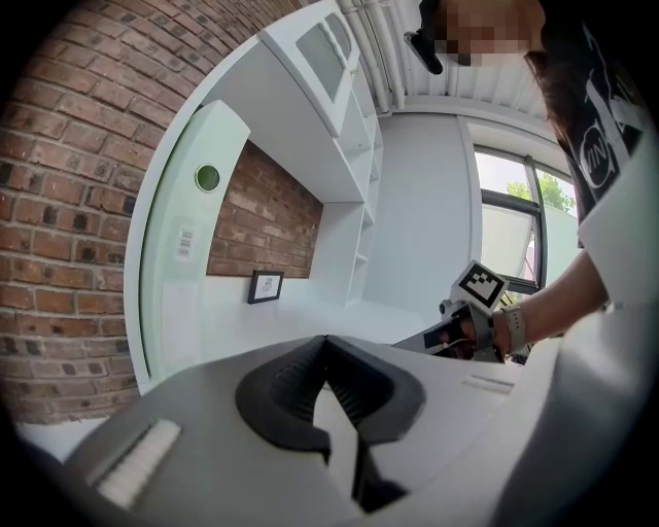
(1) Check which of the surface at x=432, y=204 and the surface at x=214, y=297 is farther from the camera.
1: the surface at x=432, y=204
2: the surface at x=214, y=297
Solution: 1: the surface at x=432, y=204
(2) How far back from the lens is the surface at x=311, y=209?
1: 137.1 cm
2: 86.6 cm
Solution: 2: 86.6 cm
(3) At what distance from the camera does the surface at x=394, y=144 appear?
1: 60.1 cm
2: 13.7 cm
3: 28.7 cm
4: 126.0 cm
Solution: 4: 126.0 cm
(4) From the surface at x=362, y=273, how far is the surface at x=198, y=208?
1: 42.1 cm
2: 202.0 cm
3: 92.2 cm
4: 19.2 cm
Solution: 3: 92.2 cm
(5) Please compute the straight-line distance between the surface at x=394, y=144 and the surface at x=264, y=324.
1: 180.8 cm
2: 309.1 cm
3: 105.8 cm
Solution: 1: 180.8 cm
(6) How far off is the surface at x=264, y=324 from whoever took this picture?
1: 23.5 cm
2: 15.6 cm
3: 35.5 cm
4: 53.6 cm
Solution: 3: 35.5 cm
